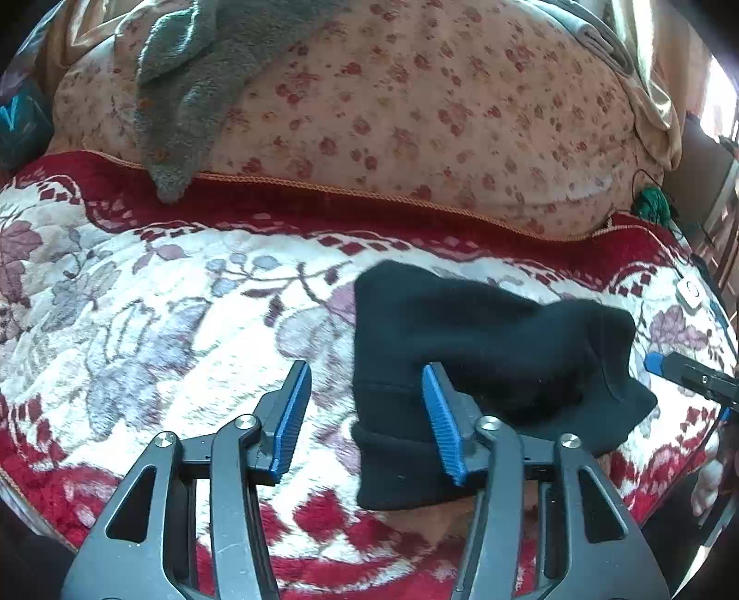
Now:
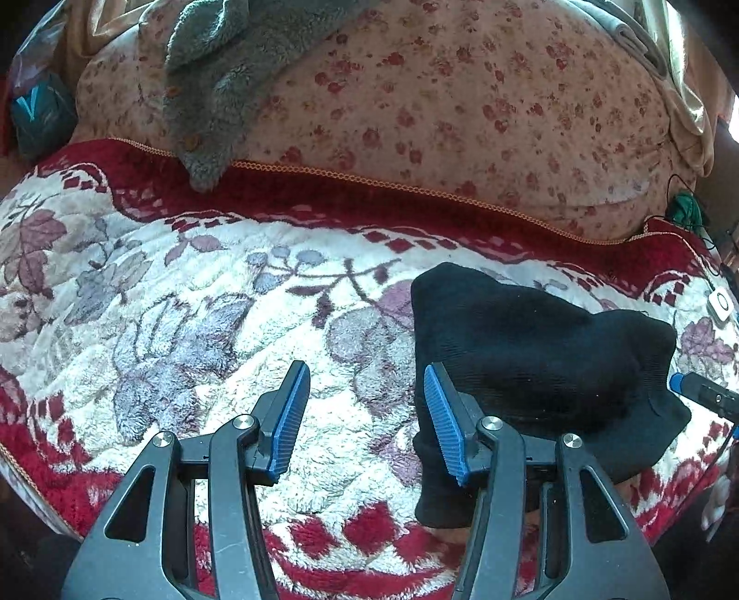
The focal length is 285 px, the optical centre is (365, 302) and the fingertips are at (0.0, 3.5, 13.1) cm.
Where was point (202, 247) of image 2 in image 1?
[167, 255]
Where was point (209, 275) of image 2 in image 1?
[172, 281]
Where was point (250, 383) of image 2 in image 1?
[206, 378]
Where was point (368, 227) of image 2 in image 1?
[323, 232]
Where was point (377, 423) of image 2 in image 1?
[323, 413]
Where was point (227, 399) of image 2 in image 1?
[185, 393]
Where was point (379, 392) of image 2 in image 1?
[325, 385]
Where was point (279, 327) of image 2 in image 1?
[233, 327]
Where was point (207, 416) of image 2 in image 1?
[167, 409]
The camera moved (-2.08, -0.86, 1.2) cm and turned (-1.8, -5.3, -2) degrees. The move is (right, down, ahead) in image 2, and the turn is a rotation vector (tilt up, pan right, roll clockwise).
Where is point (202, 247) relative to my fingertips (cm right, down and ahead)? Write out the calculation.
Match in image 1: (167, 255)
Lens distortion: too large to triangulate
Depth by eye ~ 27.0 cm
Right of the camera ~ -17.9 cm
Down from the camera ~ -6.1 cm
Offset = (right, down, depth) - fingertips = (-17.9, -6.1, 27.0) - (0.0, 3.5, 13.1) = (-17.9, -9.6, 13.9) cm
Is that point where the fingertips would close? no
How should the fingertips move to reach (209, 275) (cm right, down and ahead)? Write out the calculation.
Match in image 1: (172, 281)
Lens distortion: too large to triangulate
Depth by eye ~ 23.5 cm
Right of the camera ~ -14.5 cm
Down from the camera ~ -2.5 cm
Offset = (right, down, depth) - fingertips = (-14.5, -2.5, 23.5) - (0.0, 3.5, 13.1) = (-14.5, -6.0, 10.4) cm
Is that point where the fingertips would close? no
